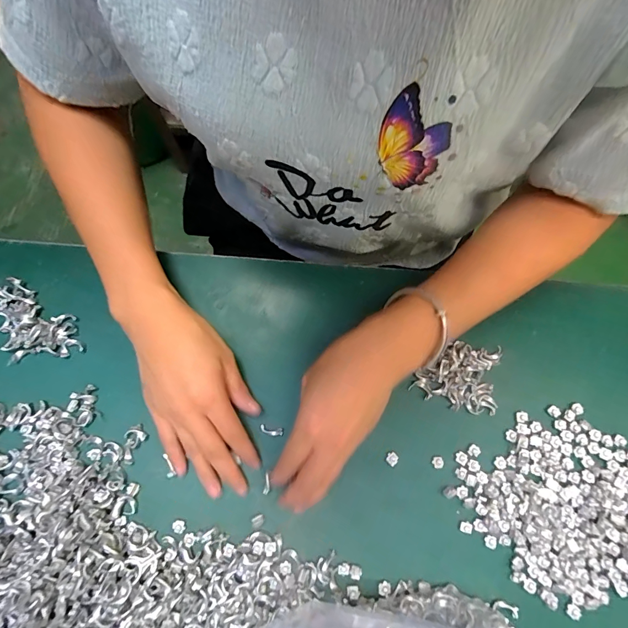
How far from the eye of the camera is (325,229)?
308mm

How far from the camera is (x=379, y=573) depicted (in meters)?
0.295

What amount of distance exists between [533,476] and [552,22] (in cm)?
30.7

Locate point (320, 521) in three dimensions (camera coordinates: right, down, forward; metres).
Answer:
(0.006, 0.168, 0.305)

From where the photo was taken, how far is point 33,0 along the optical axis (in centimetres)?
22.7

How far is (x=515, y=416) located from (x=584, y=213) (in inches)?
6.69

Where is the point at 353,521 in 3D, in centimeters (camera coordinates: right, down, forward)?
(3.2, 16.8, 30.4)

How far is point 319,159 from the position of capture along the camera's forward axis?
0.211m

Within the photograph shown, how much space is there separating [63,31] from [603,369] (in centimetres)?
48.2

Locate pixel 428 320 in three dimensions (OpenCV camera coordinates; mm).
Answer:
(82, 5, 270)

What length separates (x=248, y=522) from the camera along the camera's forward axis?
302 millimetres

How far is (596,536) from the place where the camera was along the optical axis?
294mm

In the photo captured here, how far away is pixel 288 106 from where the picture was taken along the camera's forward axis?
0.639ft

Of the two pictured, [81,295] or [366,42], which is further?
[81,295]

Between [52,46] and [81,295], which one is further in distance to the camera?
[81,295]

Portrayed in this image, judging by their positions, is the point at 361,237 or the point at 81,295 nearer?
the point at 361,237

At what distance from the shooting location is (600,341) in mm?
334

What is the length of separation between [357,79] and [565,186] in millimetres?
175

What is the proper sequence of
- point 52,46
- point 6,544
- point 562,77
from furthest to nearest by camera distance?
point 6,544, point 52,46, point 562,77

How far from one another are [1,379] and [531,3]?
446 mm

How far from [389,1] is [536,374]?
302mm

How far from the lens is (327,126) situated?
19.7 cm

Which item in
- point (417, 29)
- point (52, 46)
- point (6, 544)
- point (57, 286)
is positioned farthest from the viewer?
point (57, 286)
